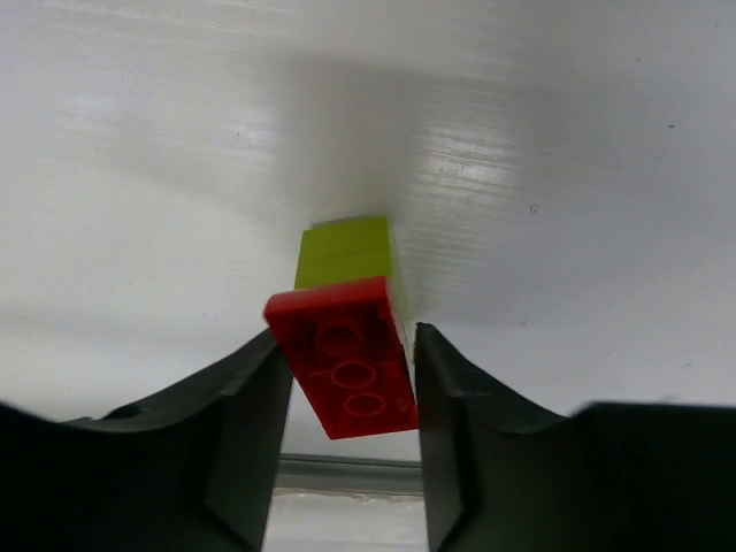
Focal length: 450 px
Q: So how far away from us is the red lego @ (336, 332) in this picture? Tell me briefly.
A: Maybe 11.9 cm.
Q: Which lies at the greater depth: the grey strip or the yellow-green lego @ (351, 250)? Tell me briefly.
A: That's the grey strip.
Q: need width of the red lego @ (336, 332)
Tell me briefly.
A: That'd be about 3.1 cm.
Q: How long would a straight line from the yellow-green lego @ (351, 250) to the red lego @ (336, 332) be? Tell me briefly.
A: It's about 3.8 cm.
